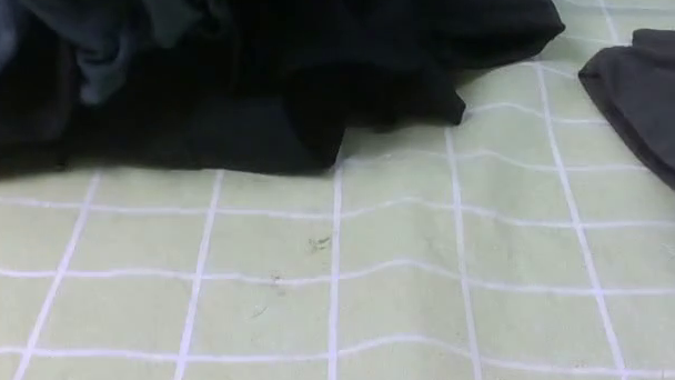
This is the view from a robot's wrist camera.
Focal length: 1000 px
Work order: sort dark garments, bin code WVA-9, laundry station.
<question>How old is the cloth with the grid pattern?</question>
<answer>Can't tell from the photo.</answer>
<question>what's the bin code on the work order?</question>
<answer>WVA-9</answer>
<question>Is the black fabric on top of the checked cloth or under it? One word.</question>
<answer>On</answer>
<question>What is the depth value of the tablecloth at (202, 333)? A rough figure will do.</question>
<answer>The tablecloth at (202, 333) has a depth from the camera of 0.33 m.</answer>
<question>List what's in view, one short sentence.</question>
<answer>Some dark fabric items, possibly clothes, on a pale green cloth with white grid lines.</answer>
